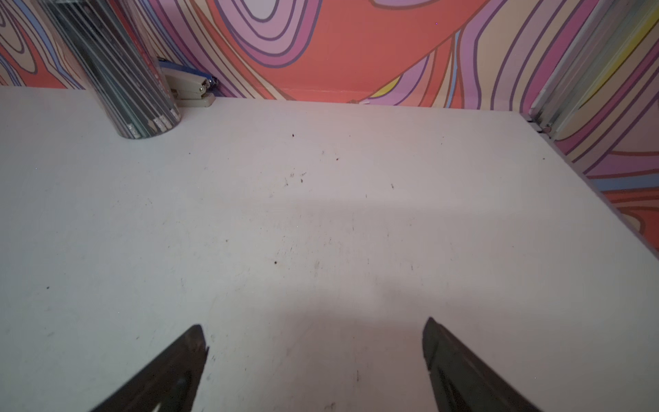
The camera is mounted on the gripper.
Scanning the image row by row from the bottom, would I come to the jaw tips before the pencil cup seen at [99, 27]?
Yes.
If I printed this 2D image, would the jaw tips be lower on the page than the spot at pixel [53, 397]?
No.
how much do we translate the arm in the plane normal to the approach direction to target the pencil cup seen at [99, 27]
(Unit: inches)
Jog 8.9 inches to the left and 5.3 inches up.
